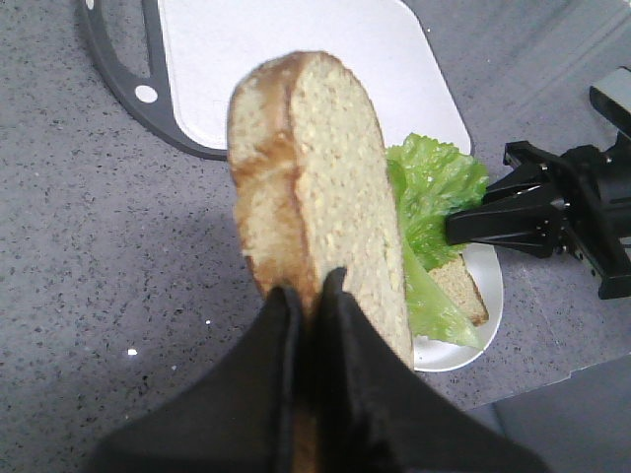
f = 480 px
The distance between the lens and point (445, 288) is 36 centimeters.
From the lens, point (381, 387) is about 8 centimeters away.
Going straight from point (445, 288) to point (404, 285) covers 19 centimeters.
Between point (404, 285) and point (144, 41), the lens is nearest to point (404, 285).
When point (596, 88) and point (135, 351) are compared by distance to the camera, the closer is point (135, 351).
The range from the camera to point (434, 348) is 36 centimeters.
